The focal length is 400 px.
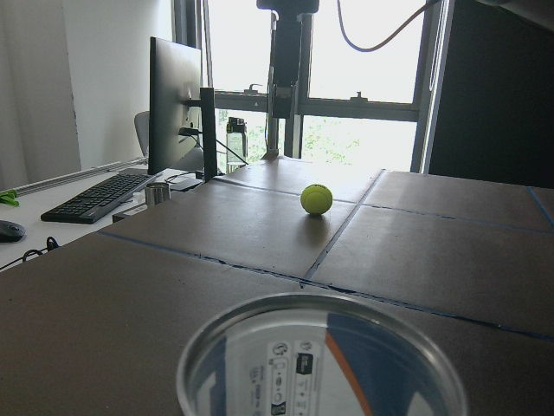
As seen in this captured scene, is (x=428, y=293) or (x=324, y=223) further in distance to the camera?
(x=324, y=223)

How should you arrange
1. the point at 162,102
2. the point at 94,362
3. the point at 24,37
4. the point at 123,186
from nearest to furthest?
1. the point at 94,362
2. the point at 162,102
3. the point at 123,186
4. the point at 24,37

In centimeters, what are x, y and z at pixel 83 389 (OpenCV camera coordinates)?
(-18.1, 16.7, 37.4)

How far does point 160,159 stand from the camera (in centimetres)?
100.6

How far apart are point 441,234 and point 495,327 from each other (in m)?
0.302

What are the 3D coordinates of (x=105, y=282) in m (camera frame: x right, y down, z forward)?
(-0.239, 0.101, 0.558)

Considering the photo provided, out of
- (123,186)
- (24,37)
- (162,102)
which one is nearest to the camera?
(162,102)

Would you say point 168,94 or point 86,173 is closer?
point 168,94

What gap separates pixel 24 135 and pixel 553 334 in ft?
8.442

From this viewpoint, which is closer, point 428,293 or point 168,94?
point 428,293

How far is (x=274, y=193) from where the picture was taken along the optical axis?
992 millimetres

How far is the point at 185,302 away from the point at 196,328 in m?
0.059

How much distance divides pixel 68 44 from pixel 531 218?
2175 mm

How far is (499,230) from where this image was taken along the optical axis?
0.810 meters

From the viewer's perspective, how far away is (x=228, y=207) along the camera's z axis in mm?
881

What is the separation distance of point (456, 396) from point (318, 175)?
858mm

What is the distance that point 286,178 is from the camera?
1.134 m

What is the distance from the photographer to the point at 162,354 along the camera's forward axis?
16.65 inches

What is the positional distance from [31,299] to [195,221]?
0.332m

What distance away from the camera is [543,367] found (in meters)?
0.422

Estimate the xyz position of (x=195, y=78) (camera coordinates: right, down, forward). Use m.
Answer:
(-0.256, -0.410, 1.253)

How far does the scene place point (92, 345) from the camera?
0.433 metres

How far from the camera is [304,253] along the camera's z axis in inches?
26.43
